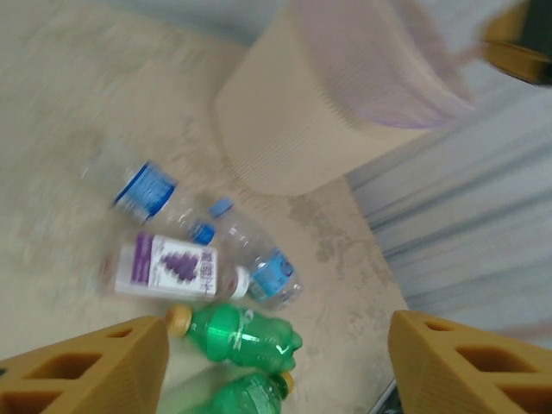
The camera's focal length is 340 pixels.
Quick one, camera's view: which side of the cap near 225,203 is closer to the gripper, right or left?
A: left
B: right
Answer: B
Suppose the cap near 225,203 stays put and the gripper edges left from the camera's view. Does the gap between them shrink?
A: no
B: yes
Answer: B
